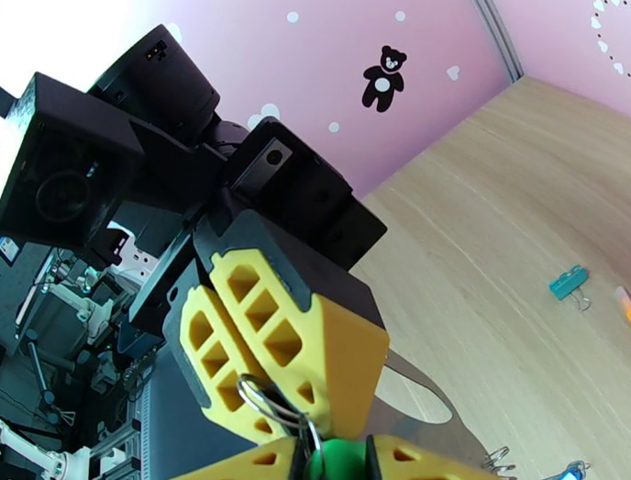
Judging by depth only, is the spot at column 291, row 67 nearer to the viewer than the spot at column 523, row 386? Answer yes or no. No.
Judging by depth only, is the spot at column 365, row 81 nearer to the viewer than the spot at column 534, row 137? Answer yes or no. No.
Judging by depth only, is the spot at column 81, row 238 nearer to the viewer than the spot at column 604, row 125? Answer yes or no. Yes.
